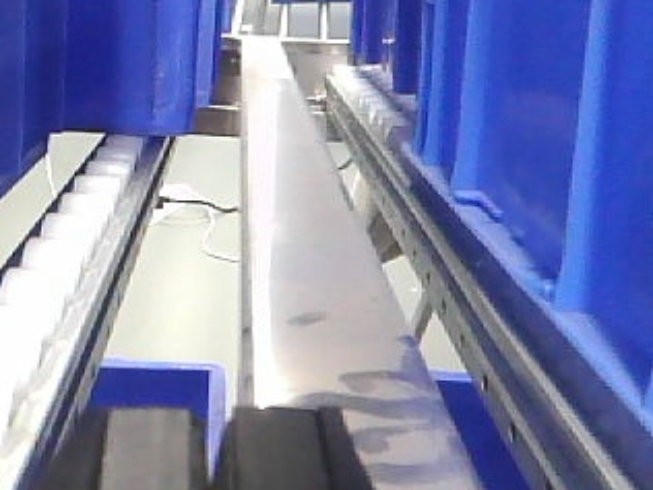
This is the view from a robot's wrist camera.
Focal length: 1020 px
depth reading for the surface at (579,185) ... 30cm.
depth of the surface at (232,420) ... 10cm.
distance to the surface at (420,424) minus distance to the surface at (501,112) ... -12cm.
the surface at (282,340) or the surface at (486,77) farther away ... The surface at (486,77).
